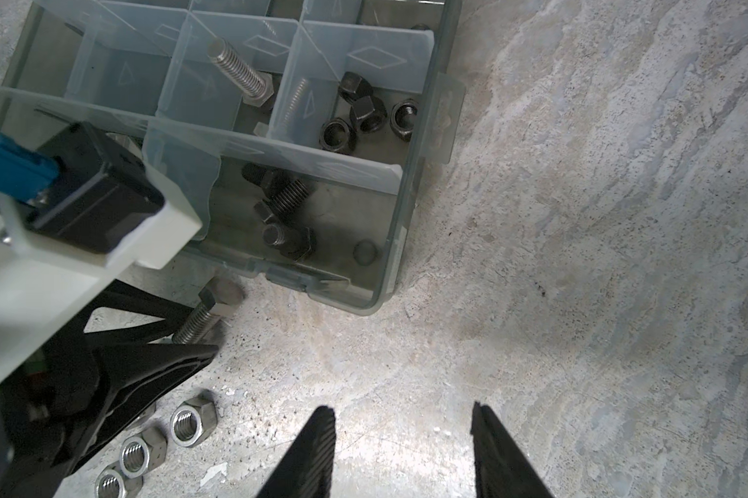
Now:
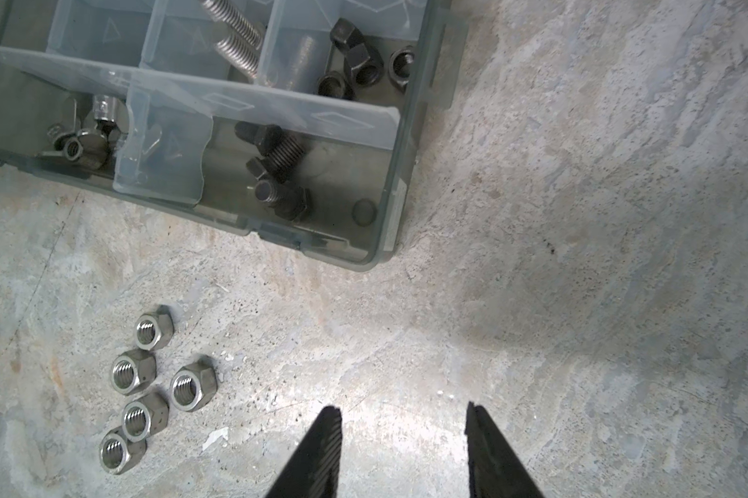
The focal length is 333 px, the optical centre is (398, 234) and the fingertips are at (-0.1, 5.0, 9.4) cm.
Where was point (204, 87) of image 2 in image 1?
[217, 135]
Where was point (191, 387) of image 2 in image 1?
[191, 422]
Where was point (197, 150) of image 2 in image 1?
[205, 188]
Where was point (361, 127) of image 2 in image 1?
[365, 176]
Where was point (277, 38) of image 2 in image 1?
[289, 92]
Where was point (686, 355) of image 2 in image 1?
[669, 395]
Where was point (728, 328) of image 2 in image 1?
[706, 370]
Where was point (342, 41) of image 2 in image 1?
[350, 92]
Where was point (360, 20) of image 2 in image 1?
[365, 73]
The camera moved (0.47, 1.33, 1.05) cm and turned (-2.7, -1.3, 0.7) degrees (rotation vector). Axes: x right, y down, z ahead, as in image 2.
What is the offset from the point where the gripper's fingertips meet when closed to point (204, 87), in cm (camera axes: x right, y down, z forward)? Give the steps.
Match in image 1: (217, 135)
Lens distortion: small
With the camera's turn undone = (217, 135) rotated by (2.7, 1.3, -0.7) degrees = (223, 121)
Disparity in y = 121 − 87 = 34 px
Pixels from centre = 121 − 234 = -113 px
Depth = (focal length × move down − pixels from centre × move ahead) ÷ disparity = (333 × 1.33 − (-113) × 1.05) ÷ 34 = (442.89 − (-118.65)) ÷ 34 = 561.54 ÷ 34 = 16.5 cm
Right of the camera ≈ -9.6 cm
Down from the camera ≈ -6.9 cm
Offset = (right, down, depth) − fingertips = (-9.6, -6.9, 16.5) − (-0.1, 5.0, 9.4) = (-9.5, -11.9, 7.1) cm
Is that point where the fingertips would close? no
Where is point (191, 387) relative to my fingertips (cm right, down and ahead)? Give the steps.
Match in image 1: (191, 422)
Lens distortion: small
With the camera's turn undone = (191, 422) rotated by (2.7, 1.3, -0.7) degrees = (208, 402)
Disparity in x = 208 − 191 = 17 px
Pixels from centre = 208 − 398 = -190 px
Depth = (focal length × move right − pixels from centre × move ahead) ÷ disparity = (333 × 0.47 − (-190) × 1.05) ÷ 17 = (156.51 − (-199.5)) ÷ 17 = 356.01 ÷ 17 = 20.9 cm
Right of the camera ≈ -13.0 cm
Down from the camera ≈ 9.0 cm
Offset = (right, down, depth) − fingertips = (-13.0, 9.0, 20.9) − (-0.1, 5.0, 9.4) = (-12.9, 4.0, 11.5) cm
Is that point where the fingertips would close? no
